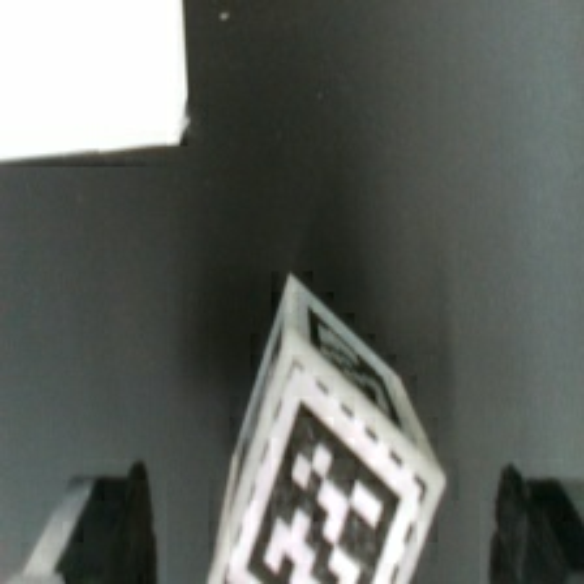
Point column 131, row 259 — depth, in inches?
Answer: approx. 3.8 inches
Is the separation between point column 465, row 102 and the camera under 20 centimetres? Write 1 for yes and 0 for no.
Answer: 1
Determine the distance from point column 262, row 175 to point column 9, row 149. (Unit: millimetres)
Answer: approx. 58 millimetres
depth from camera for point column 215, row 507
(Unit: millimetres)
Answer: approx. 103 millimetres
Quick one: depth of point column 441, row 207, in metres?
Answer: approx. 0.096 metres
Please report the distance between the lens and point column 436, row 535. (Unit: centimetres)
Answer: approx. 10.4 centimetres
